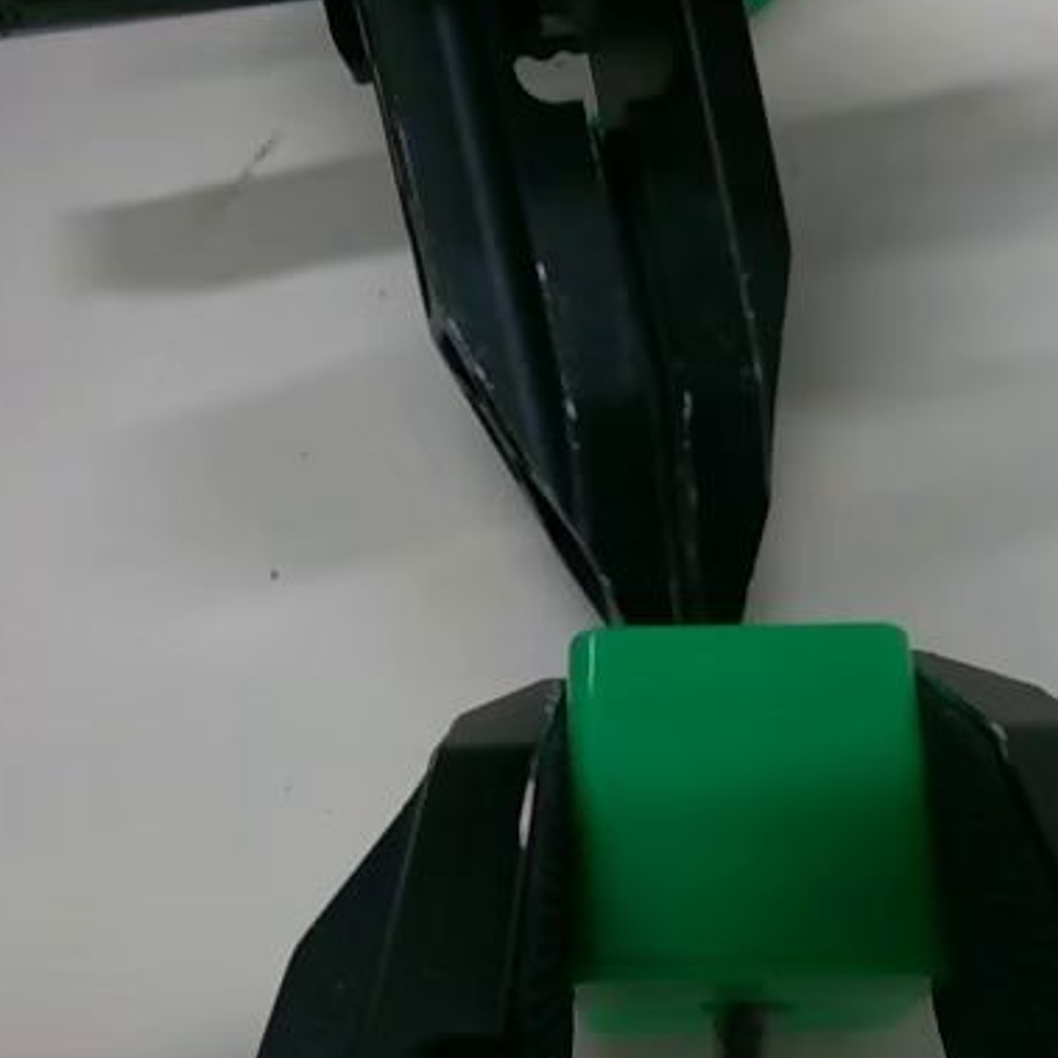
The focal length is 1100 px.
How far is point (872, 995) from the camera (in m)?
0.082
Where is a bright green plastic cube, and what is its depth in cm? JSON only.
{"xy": [749, 757], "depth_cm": 8.2}
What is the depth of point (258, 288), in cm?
13.6
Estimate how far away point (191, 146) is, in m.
0.145
